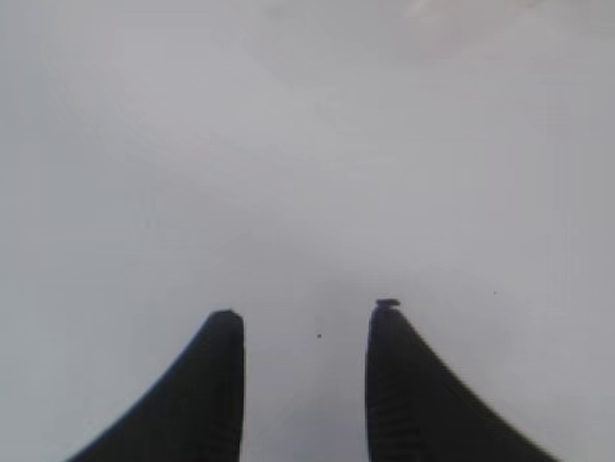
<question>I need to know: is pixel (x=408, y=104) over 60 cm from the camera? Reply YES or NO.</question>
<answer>NO</answer>
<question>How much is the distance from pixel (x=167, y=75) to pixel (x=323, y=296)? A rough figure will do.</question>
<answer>about 13 cm</answer>
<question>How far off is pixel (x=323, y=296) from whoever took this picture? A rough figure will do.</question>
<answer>about 31 cm</answer>
